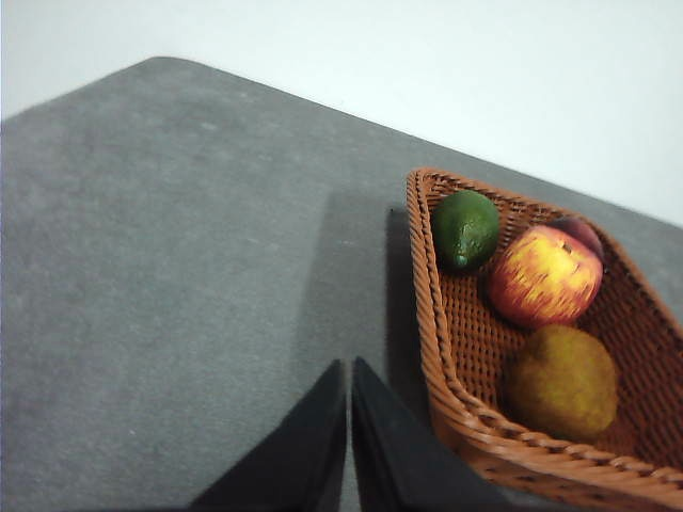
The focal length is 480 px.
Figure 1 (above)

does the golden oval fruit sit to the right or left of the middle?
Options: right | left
right
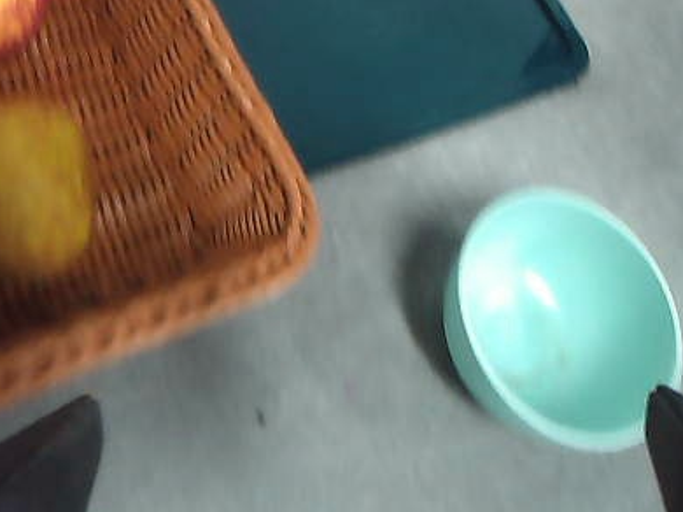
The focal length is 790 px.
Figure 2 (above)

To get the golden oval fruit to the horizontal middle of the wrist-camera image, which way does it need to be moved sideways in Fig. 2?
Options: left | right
right
